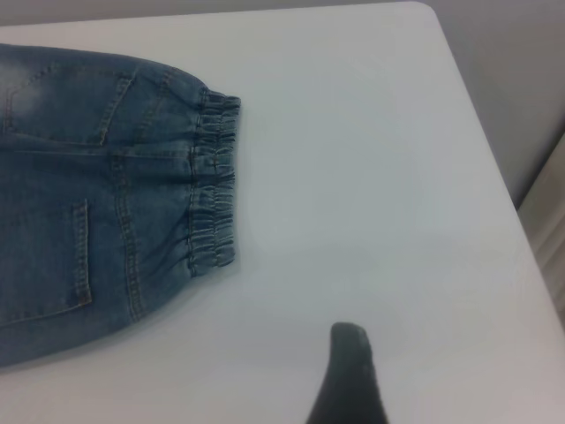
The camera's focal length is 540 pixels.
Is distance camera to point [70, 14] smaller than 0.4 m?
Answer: No.
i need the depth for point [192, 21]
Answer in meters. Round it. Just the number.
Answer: 0.68
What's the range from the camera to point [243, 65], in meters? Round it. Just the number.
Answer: 0.63
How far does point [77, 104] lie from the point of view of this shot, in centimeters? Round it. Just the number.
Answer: 59
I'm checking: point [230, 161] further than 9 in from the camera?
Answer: Yes.
